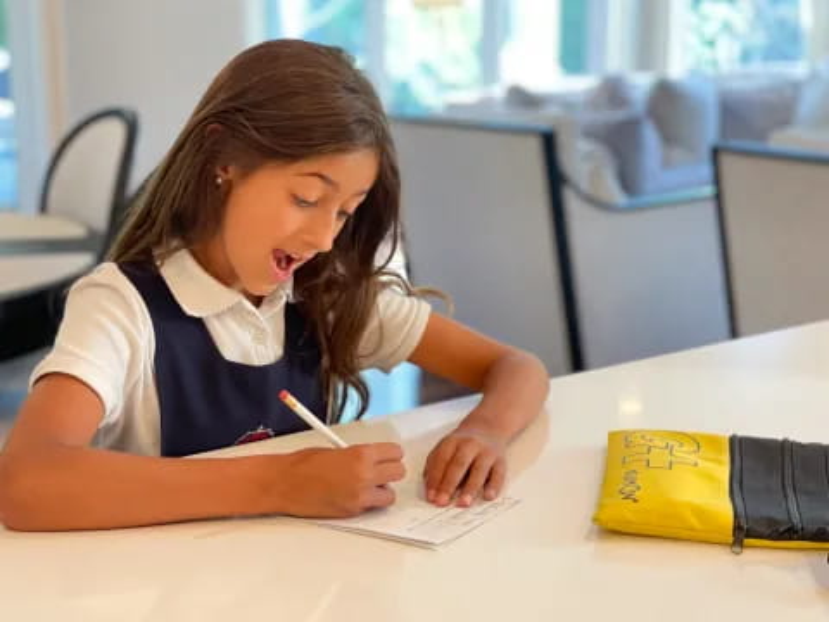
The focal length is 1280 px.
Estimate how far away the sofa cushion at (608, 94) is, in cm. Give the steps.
Opposite edges: (584, 100), (637, 99)
Actual size ≈ 23.5 cm
Apparent size = √((637 − 584)² + (100 − 99)²) = 53 px
Depth = focal length × actual size ÷ apparent size = 1280 × 23.5 ÷ 53 = 567.5 cm
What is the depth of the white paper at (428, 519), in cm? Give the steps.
Opposite edges: (314, 521), (493, 516)
Actual size ≈ 14.9 cm
Apparent size = √((493 − 314)² + (521 − 516)²) = 179 px
Depth = focal length × actual size ÷ apparent size = 1280 × 14.9 ÷ 179 = 106.5 cm
